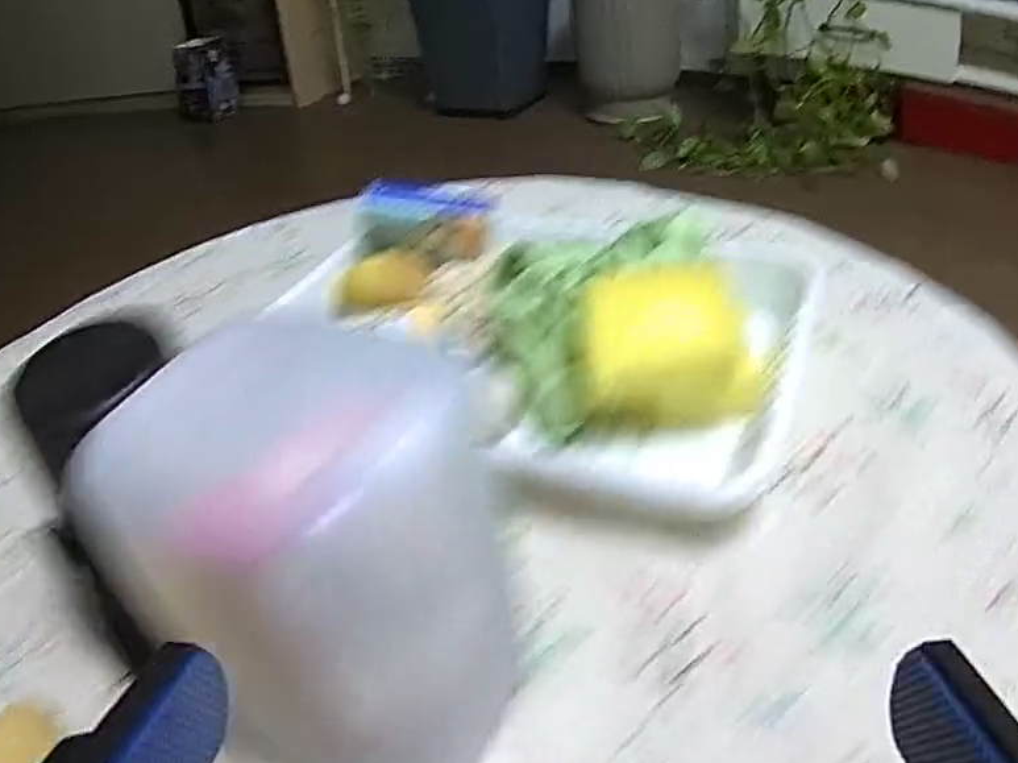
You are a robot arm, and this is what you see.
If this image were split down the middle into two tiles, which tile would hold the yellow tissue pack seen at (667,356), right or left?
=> right
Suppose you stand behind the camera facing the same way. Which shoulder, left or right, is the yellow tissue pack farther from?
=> left
